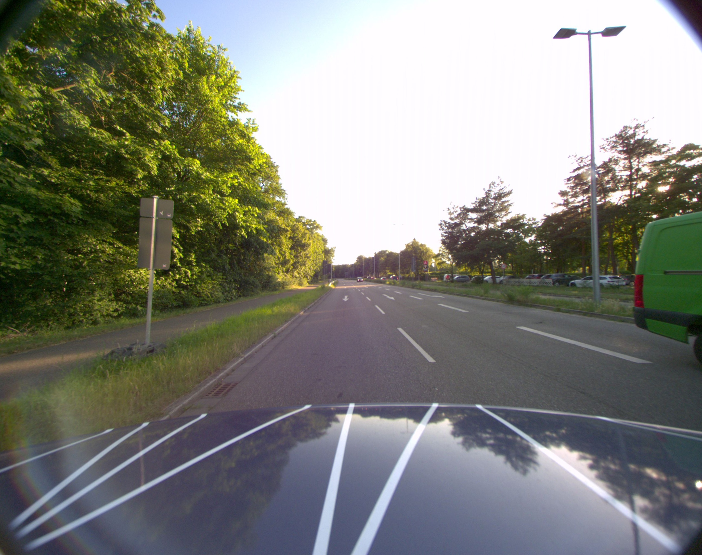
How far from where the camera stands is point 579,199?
43.2m

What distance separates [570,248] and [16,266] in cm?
5501

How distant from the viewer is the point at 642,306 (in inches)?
165

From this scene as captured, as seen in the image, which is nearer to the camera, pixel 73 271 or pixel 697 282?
pixel 697 282

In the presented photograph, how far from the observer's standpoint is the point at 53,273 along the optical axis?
6743 mm

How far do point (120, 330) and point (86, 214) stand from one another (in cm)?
386

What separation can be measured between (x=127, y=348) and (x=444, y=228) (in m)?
37.2

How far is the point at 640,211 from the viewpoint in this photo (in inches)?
1228

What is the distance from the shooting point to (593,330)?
6804mm

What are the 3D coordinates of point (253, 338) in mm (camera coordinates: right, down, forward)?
(-2418, 1417, 6041)

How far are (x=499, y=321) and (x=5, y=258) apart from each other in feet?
43.7

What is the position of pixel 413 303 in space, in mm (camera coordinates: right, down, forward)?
(3590, 1369, 14595)

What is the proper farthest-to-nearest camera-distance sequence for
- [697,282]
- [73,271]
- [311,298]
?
[311,298], [73,271], [697,282]

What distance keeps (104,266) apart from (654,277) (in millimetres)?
14316

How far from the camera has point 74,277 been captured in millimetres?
6932

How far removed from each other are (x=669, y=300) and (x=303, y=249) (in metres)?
33.6

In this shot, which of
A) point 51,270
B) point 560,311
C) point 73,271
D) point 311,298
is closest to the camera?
point 51,270

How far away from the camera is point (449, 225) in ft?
119

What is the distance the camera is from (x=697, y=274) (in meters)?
3.56

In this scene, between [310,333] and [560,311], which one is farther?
[560,311]

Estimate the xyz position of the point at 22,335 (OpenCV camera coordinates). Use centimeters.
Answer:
(-827, 139, 617)

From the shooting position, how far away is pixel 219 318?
9931mm

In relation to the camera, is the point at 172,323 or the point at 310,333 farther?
the point at 172,323
